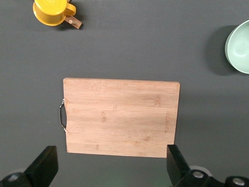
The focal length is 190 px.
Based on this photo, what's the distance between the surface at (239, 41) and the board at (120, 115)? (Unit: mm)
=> 385 mm
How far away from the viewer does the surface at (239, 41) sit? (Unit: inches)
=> 19.4 in
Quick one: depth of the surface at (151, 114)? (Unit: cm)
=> 55.3 cm
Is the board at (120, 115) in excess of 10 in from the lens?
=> yes
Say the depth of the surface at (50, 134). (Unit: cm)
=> 59.8 cm
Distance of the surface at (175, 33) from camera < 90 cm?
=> yes
